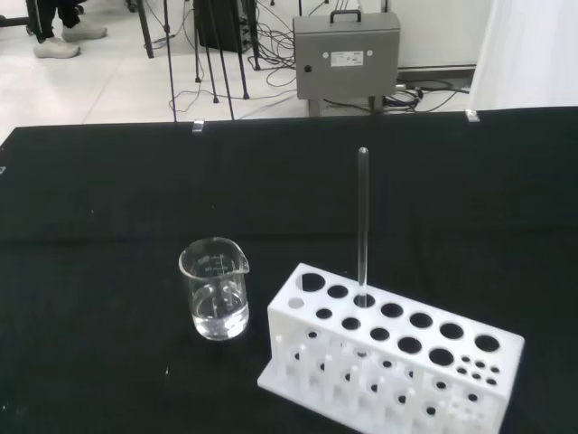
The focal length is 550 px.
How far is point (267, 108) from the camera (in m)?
2.65
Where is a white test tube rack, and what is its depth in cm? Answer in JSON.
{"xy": [391, 358], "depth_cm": 49.5}
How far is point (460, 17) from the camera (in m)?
2.62
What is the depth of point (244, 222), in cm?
79.2
